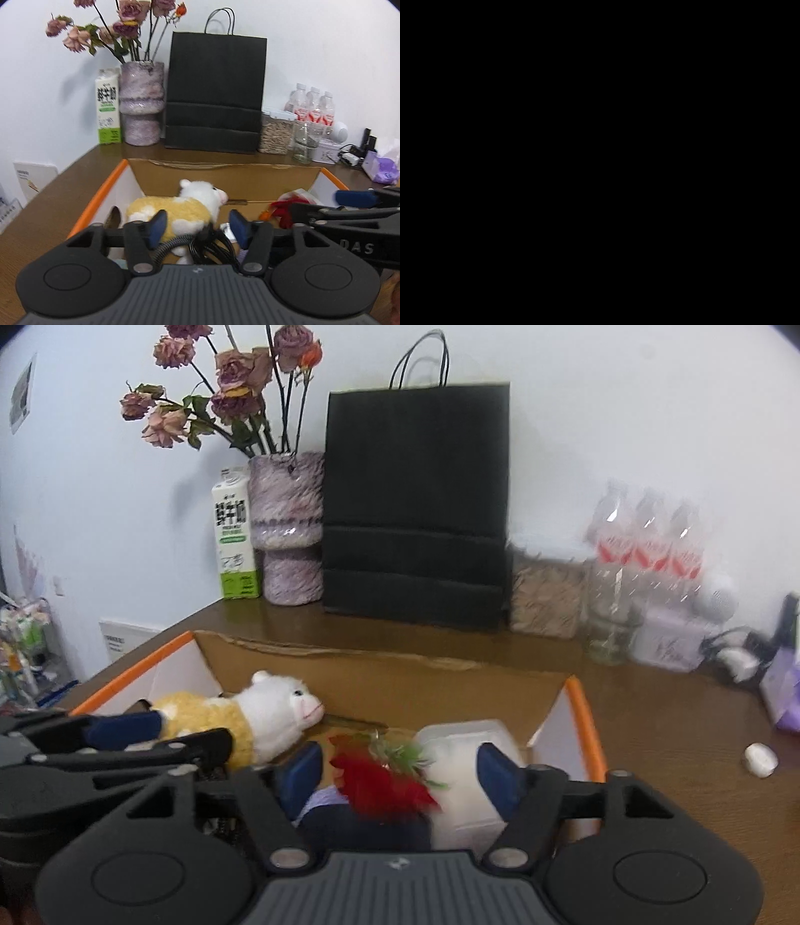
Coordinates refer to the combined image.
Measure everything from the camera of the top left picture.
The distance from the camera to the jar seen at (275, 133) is 49 cm.
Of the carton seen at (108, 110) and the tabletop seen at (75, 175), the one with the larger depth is the carton.
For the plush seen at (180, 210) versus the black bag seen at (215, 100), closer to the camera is the plush.
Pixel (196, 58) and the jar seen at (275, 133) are 30 cm apart.
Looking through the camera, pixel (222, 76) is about 44 cm away.
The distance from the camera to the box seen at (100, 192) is 18 cm.
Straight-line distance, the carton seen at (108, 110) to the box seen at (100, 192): 40 cm.
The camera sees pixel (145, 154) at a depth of 48 cm.
